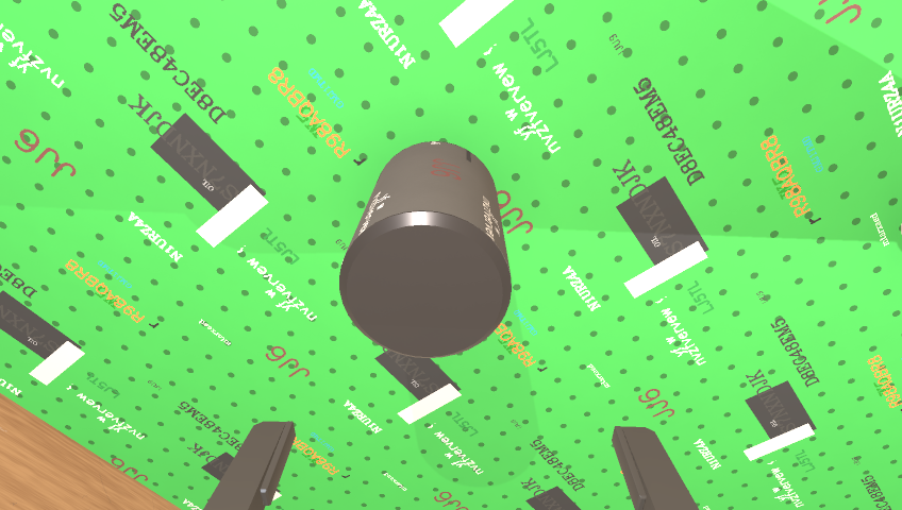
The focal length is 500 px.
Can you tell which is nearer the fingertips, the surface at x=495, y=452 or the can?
can

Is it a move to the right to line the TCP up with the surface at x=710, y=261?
yes

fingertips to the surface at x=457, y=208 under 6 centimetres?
no

